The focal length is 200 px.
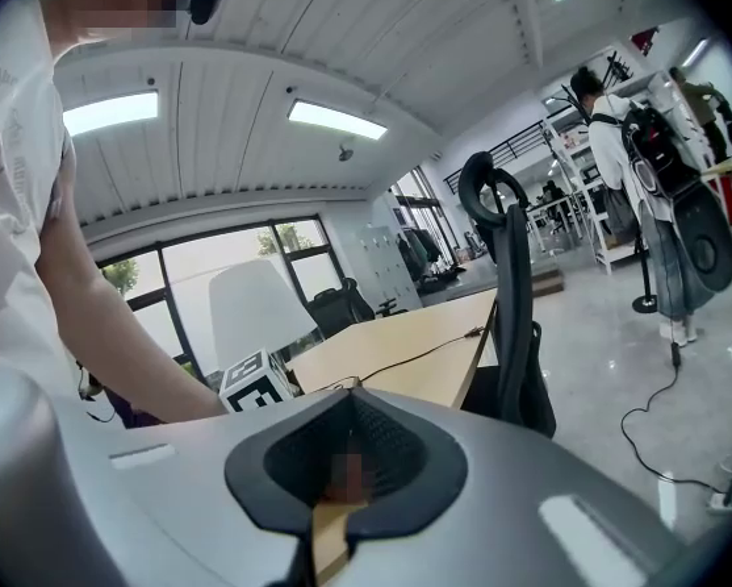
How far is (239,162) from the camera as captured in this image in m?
1.726

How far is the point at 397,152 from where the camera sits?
2901 mm

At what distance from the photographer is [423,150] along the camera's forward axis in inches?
108.98

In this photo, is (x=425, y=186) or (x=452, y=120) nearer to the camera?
(x=452, y=120)

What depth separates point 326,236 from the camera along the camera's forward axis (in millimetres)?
3346

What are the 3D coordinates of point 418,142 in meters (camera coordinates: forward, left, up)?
(2.733, -0.880, 2.428)

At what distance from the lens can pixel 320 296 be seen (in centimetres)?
227.9

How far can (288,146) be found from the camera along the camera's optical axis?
1.879 metres

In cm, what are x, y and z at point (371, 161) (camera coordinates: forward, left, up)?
(290.6, -10.8, 215.9)

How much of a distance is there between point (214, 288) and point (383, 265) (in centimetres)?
283.3

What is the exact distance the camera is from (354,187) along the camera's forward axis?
11.631 feet

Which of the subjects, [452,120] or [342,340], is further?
[452,120]

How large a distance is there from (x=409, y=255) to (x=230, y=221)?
10.302ft

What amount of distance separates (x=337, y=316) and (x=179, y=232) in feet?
7.355

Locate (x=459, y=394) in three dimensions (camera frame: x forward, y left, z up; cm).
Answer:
(30.9, -16.2, -17.3)

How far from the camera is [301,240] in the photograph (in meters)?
3.083

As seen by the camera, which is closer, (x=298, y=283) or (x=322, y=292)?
(x=322, y=292)

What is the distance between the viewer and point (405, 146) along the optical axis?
282.3 centimetres

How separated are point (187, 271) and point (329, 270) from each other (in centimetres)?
207.9

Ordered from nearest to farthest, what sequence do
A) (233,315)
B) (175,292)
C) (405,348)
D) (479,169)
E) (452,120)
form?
(233,315) < (479,169) < (405,348) < (175,292) < (452,120)

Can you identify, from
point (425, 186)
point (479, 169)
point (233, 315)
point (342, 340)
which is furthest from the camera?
point (425, 186)

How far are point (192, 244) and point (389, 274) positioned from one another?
284.8 cm

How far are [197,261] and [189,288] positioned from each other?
1.242ft
